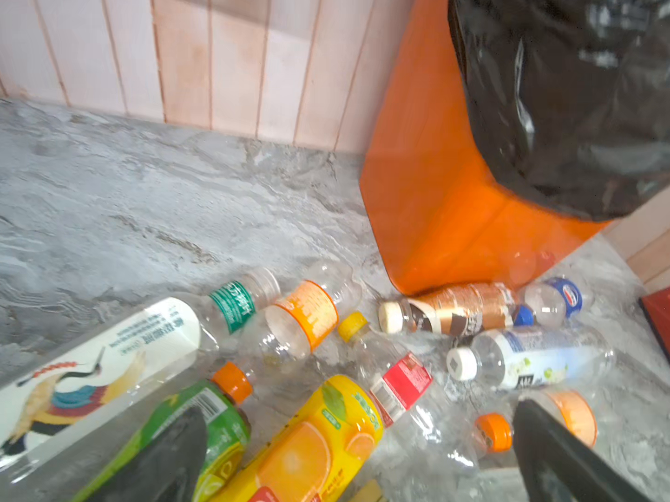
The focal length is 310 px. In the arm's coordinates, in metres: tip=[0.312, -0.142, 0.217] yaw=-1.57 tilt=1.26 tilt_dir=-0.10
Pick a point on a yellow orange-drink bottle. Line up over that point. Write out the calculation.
Yellow orange-drink bottle: at (308, 446)
Going straight down, the gripper lands at: (286, 500)
Offset right in the image ≈ 0.011 m
Offset up in the image ≈ 0.028 m
Image right, in the arm's axes = (cos(yaw), sin(yaw)) = (cos(-1.57), sin(-1.57)) = (0.001, -1.000)
Image up, in the arm's axes = (-sin(yaw), cos(yaw)) = (1.000, 0.001)
Move = offset right · image right + offset up · image up = 0.011 · (0.001, -1.000) + 0.028 · (1.000, 0.001) = (0.028, -0.011) m
Goal = tip + move = (0.312, -0.142) + (0.028, -0.011) = (0.340, -0.153) m
Length of the move = √(0.028² + (-0.011)²) = 0.030 m
Lined up before the move (within 0.02 m)? 0.030 ≥ 0.02, so no
